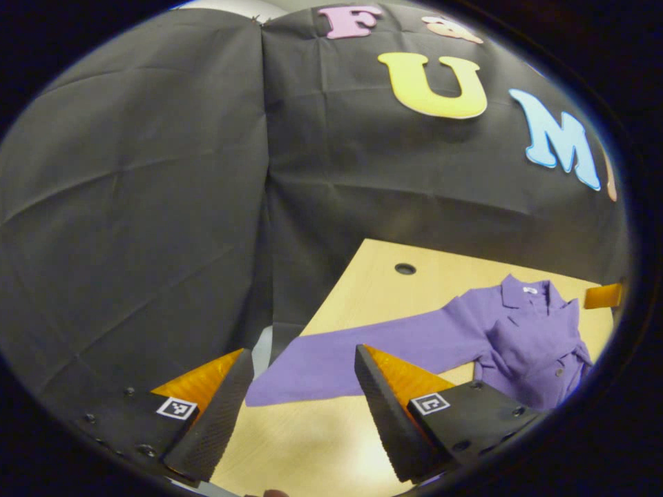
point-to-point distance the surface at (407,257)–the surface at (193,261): 0.708 metres
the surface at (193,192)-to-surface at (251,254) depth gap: 0.330 metres
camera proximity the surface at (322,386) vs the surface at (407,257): The surface at (322,386)
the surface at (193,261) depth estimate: 0.636 metres
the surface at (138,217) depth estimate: 0.433 metres
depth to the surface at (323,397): 0.250 metres
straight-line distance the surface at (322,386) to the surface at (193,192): 0.715 metres
